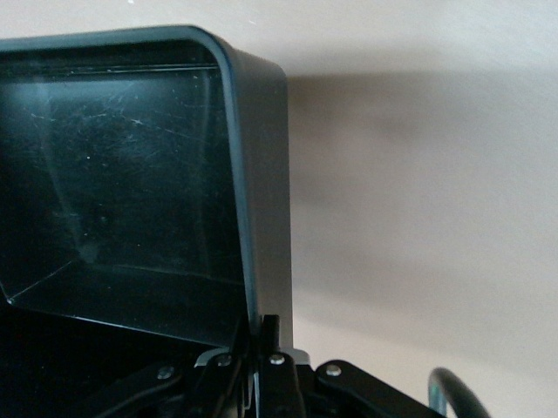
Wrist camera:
How much farther point <496, 243> is than the black box at <261, 174> from the camera: 0.144 m.
Measured from the camera, point <241, 151> is 0.113 m away.
In the depth comparison of point <441, 366> and point <146, 337>, the closer one is point <146, 337>.
The distance from point <52, 218> to point <441, 366> is 0.400 m.
The distance of point <496, 243> from the black box at <261, 174> is about 0.239 m.
As the crow flies, point <146, 337> to point <241, 151> is 0.227 m.
